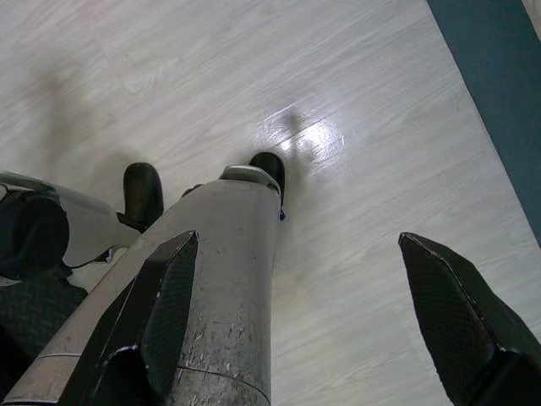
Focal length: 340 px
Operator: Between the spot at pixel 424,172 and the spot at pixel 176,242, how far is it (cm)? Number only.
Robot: 57.0
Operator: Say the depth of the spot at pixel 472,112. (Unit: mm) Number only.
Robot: 563
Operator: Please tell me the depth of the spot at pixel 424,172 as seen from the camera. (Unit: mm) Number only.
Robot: 589
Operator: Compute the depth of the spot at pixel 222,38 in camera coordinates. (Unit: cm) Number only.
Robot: 59.4
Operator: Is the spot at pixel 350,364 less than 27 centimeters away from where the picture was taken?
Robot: No.
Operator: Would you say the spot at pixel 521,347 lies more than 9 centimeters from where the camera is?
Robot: No.
